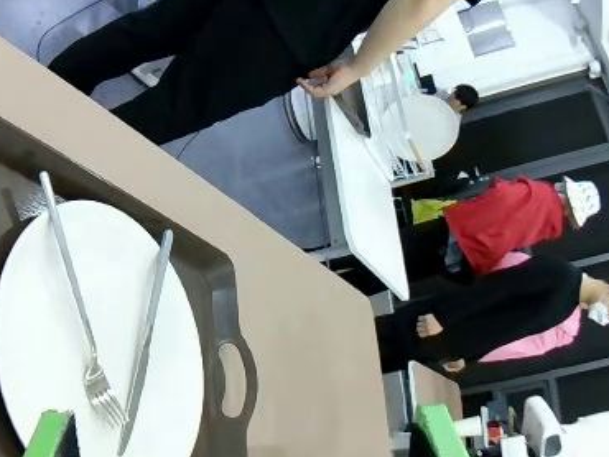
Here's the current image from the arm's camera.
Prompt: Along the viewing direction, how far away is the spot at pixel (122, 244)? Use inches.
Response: 20.1 inches

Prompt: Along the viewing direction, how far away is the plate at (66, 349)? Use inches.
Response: 16.5 inches

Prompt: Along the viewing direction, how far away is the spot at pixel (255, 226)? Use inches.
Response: 33.1 inches

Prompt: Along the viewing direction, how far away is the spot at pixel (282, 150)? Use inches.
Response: 126.8 inches

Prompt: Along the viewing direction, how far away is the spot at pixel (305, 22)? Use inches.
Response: 44.8 inches

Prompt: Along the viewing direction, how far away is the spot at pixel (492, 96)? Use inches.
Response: 162.9 inches

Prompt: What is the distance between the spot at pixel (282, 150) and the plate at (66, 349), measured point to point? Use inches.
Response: 112.2 inches

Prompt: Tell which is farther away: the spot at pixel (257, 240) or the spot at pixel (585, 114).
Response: The spot at pixel (585, 114)

